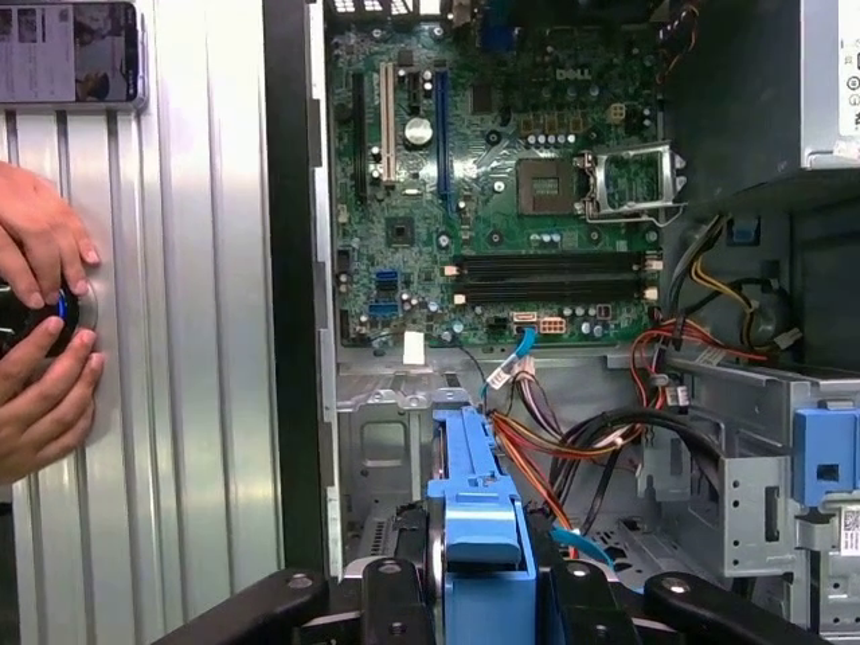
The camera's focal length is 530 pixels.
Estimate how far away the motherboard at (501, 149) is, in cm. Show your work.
True size ≈ 22.2 cm
Edges: (501, 45), (501, 343)
Size in pixels = 343 - 45 = 298 px
Depth = focal length · true size / size in pixels = 530 · 22.2 / 298 = 39.5 cm
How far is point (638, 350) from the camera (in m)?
0.40
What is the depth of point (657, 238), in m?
0.40
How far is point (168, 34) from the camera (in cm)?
41.0
